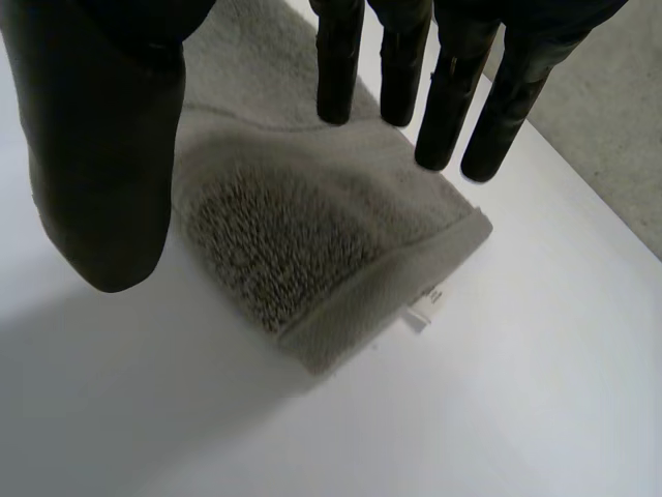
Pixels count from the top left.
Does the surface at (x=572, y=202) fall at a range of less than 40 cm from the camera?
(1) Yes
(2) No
(2)
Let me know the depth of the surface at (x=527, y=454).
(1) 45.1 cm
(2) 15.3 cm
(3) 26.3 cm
(3)
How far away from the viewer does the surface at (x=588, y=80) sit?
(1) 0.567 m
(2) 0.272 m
(1)
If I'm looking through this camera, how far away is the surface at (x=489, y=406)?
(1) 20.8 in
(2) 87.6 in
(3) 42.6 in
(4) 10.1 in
(4)
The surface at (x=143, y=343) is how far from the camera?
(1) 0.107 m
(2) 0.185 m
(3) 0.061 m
(2)
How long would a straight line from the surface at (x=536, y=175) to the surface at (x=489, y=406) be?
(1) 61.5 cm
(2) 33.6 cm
(2)
